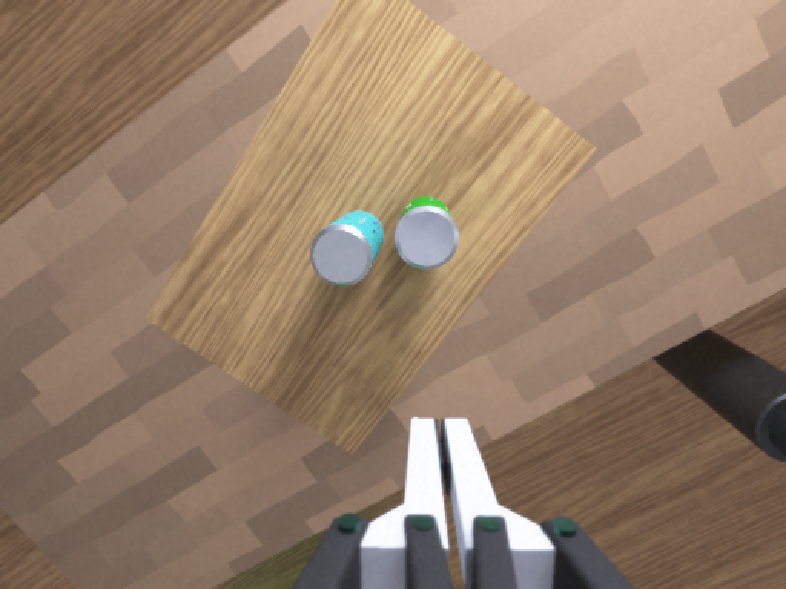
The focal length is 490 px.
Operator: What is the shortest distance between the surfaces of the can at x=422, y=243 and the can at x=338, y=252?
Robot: 2 cm.
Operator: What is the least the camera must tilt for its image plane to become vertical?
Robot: 75°.
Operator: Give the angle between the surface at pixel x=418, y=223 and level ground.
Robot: 1°.
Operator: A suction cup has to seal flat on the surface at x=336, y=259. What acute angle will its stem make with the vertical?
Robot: 0°.
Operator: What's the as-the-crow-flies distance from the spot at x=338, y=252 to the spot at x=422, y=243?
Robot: 7 cm.
